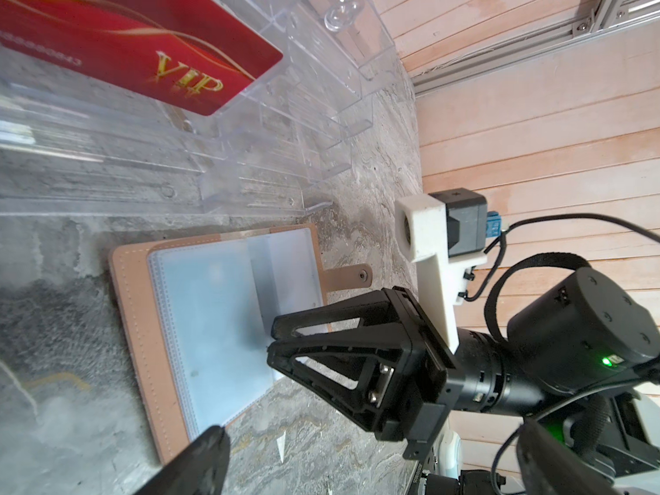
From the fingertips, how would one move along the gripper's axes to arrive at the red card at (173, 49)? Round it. Left: 7 cm; up: 11 cm; forward: 6 cm.
